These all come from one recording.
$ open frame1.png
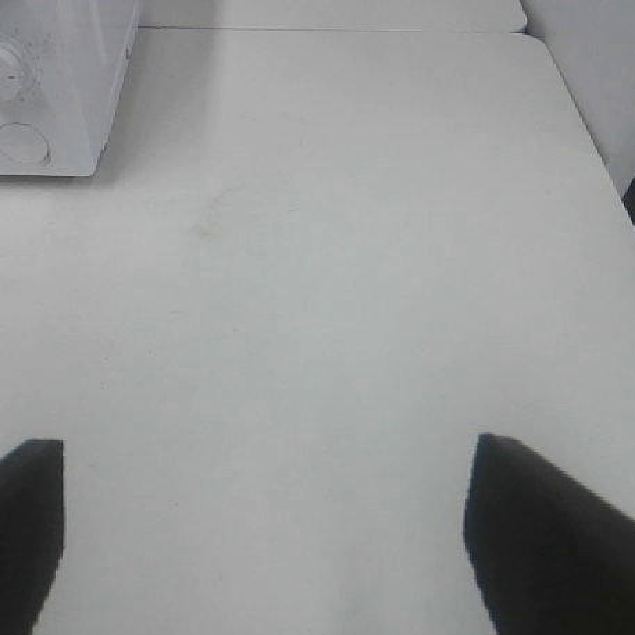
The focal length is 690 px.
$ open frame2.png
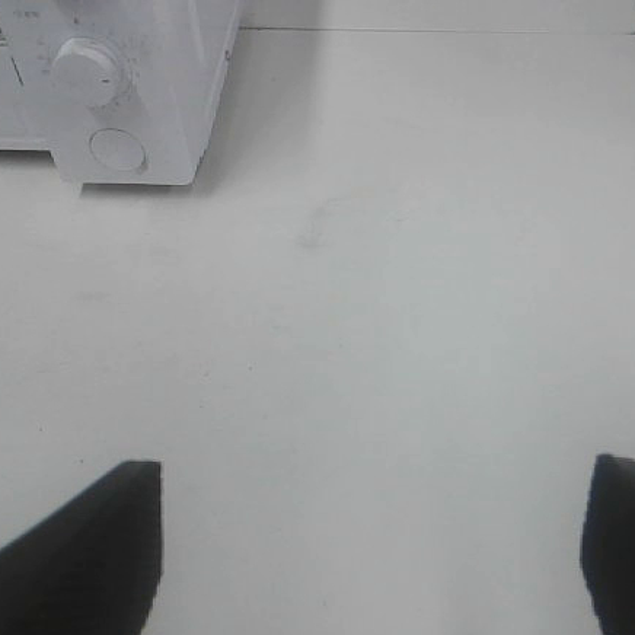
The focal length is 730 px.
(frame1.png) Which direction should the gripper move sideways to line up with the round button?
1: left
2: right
1: left

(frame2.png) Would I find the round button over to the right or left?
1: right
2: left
2: left

